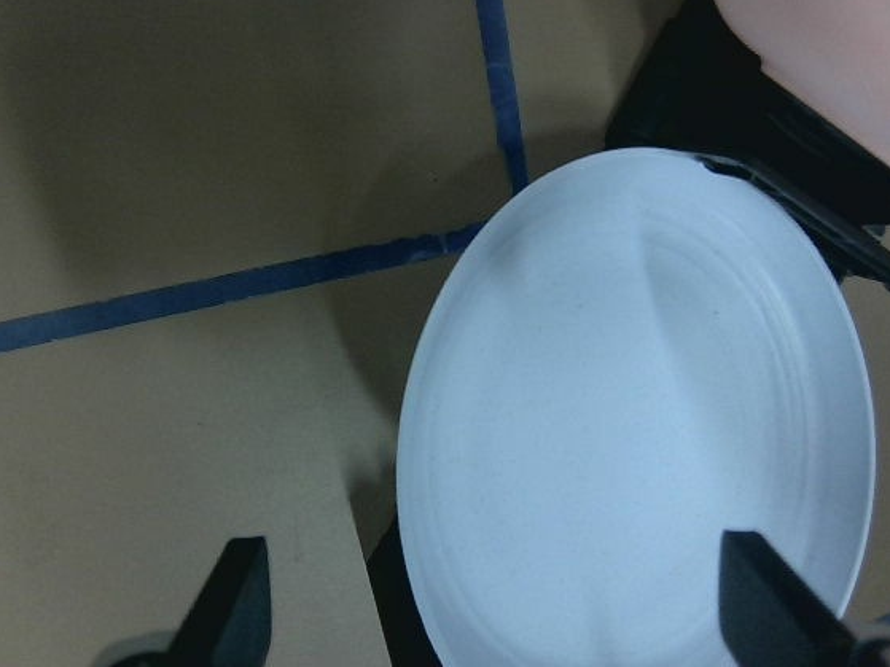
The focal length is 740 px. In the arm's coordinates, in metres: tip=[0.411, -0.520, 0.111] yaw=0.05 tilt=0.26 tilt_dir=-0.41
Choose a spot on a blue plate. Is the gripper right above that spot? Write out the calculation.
Blue plate: pixel (634, 430)
Spot straight below the gripper: (393, 379)
Gap right in the image: about 0.086 m
Gap up in the image: about -0.021 m
Image right, in the arm's axes = (cos(yaw), sin(yaw)) = (cos(0.05), sin(0.05)) = (0.999, 0.050)
Image up, in the arm's axes = (-sin(yaw), cos(yaw)) = (-0.050, 0.999)
Move = gap right * image right + gap up * image up = 0.086 * (0.999, 0.050) + (-0.021) * (-0.050, 0.999) = (0.087, -0.017) m
New position = tip + move = (0.411, -0.520) + (0.087, -0.017) = (0.498, -0.537) m
Distance to move = sqrt(0.087^2 + (-0.017)^2) = 0.089 m
Lined up (within 0.02 m)? 0.089 >= 0.02, so no
